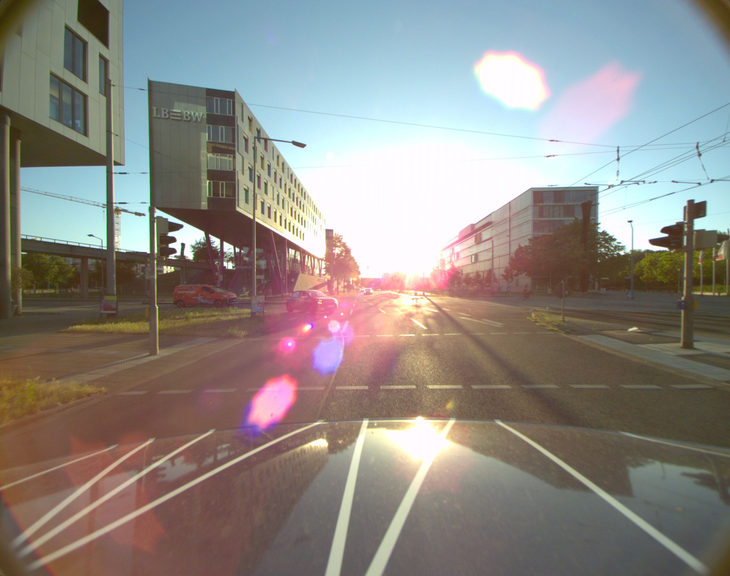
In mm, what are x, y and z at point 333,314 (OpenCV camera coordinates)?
(-2045, 1467, 15652)

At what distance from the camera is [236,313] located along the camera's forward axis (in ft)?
53.6

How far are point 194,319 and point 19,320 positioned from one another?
857 centimetres

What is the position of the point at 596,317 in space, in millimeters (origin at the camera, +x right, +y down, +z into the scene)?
(10547, 1197, 11732)

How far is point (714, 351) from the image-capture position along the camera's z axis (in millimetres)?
5647

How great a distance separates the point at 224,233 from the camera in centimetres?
4874

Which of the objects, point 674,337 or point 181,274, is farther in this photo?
point 181,274

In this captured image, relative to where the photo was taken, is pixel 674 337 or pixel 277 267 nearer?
pixel 674 337

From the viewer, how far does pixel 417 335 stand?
826cm

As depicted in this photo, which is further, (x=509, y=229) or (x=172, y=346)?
(x=509, y=229)

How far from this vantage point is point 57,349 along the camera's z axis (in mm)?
6694

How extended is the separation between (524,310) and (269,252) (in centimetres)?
5236

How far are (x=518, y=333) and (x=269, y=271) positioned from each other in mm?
59426

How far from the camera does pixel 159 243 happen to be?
18.8 feet

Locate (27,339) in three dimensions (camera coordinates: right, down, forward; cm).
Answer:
(-1048, 151, 793)

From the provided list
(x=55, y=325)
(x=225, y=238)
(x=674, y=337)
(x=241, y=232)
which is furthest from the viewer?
(x=225, y=238)

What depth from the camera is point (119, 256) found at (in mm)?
40078

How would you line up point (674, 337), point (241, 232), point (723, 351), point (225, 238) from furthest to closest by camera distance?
point (225, 238) → point (241, 232) → point (674, 337) → point (723, 351)

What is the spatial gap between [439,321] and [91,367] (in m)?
10.8

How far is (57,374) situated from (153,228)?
3.38 metres

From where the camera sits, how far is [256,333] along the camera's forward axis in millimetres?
9386

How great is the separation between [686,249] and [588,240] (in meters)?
57.6

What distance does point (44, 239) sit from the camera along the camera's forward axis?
31.1 meters
